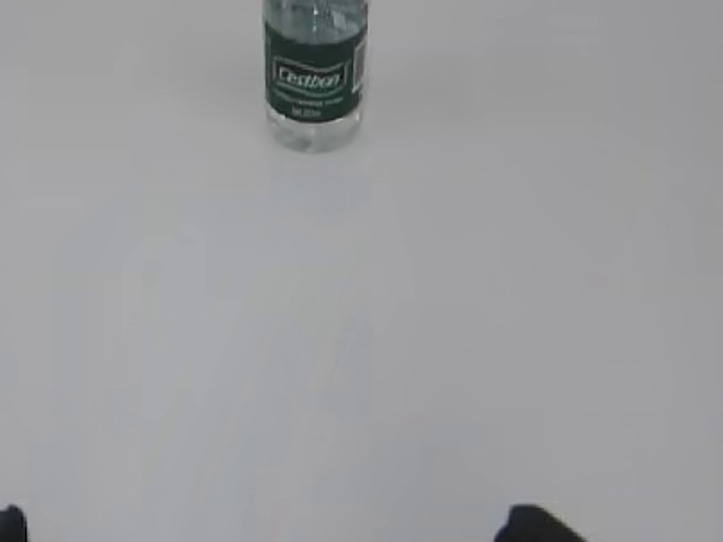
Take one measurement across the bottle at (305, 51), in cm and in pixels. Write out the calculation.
True size ≈ 5.4 cm
Edges: (266, 50), (364, 54)
Apparent size = √((364 - 266)² + (54 - 50)²) = 98 px
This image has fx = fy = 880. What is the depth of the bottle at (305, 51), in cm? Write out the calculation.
Depth = focal length × true size / apparent size = 880 × 5.4 / 98 = 48.5 cm
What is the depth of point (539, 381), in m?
0.430
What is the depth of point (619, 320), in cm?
45.0
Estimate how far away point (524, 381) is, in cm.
43.0
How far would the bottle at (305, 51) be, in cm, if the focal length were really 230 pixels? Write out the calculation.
Depth = focal length × true size / apparent size = 230 × 5.4 / 98 = 12.7 cm
